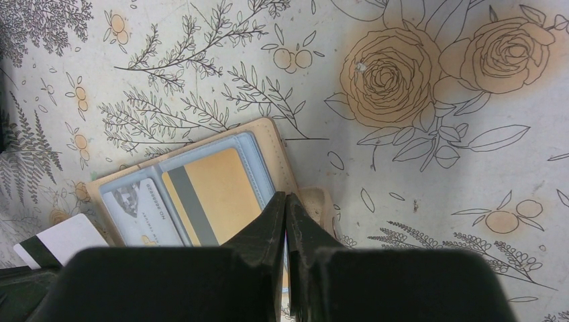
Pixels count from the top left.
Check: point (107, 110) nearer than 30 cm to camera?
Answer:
yep
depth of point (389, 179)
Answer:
13.4 cm
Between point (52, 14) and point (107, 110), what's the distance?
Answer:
6.8 cm
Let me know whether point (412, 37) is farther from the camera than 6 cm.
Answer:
yep
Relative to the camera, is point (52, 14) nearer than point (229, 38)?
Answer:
nope
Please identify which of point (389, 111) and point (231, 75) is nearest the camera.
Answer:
point (389, 111)
